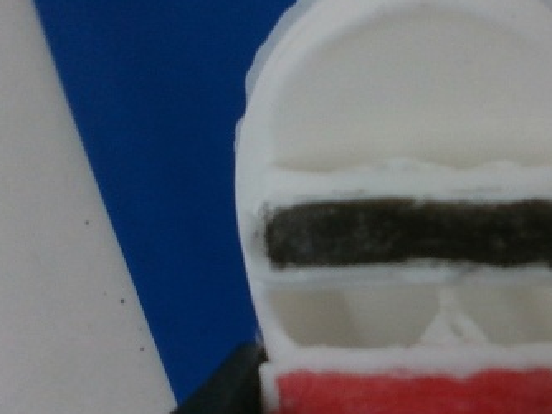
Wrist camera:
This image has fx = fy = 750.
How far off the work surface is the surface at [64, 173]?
~0.000m
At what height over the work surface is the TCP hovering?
~0.068m
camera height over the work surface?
~0.174m
